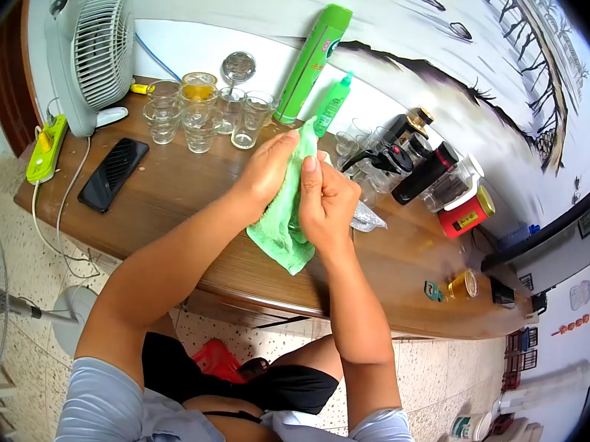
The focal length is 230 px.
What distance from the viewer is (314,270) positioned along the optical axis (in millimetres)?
393

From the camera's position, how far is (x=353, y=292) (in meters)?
0.306

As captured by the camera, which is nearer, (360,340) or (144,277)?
(144,277)

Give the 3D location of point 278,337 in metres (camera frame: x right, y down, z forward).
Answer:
(-0.080, 0.595, 1.063)

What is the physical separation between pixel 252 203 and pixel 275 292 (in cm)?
15.3

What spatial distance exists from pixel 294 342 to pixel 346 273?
96.7 centimetres

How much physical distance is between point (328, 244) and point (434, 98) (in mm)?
519

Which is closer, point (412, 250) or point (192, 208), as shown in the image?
point (192, 208)

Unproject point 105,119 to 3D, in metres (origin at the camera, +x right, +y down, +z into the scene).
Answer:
(-0.399, -0.220, 0.326)

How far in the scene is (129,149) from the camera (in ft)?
1.389

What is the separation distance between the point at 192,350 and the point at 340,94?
1113 millimetres

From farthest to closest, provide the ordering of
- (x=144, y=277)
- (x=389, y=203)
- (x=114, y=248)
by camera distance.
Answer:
(x=389, y=203) > (x=114, y=248) > (x=144, y=277)

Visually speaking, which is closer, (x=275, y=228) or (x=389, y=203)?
(x=275, y=228)

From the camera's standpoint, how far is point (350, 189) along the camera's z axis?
26.5cm

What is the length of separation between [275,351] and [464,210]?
1033 mm

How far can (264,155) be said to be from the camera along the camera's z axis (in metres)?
0.272

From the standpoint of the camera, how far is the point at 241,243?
14.37 inches

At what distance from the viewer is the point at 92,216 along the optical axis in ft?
0.878

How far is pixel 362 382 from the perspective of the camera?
0.286m

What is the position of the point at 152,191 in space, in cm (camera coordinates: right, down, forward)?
(-23.7, -5.1, 32.8)

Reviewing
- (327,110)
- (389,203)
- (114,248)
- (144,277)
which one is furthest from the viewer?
(389,203)

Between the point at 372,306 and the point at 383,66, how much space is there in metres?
0.523

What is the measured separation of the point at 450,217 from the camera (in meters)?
0.607
